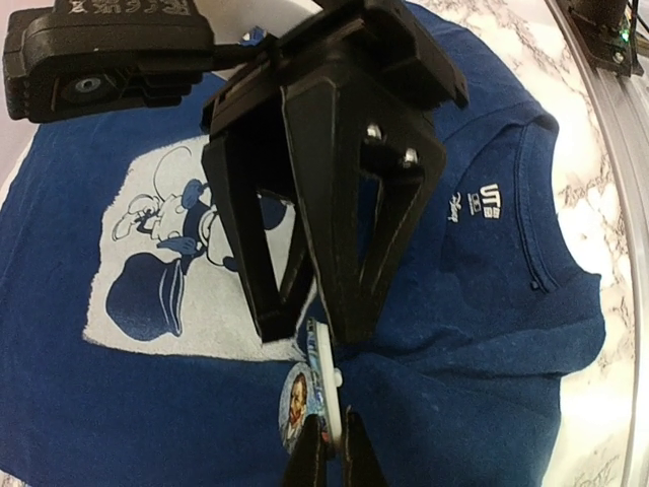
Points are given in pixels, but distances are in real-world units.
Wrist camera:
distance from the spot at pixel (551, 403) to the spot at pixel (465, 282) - 7.6 centimetres.
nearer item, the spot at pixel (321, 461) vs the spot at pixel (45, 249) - The spot at pixel (321, 461).
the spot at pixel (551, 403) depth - 12.7 centimetres.
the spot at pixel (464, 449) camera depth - 12.0 centimetres.
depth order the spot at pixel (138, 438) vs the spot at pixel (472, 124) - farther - The spot at pixel (472, 124).
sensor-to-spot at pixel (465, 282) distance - 16.8 centimetres.
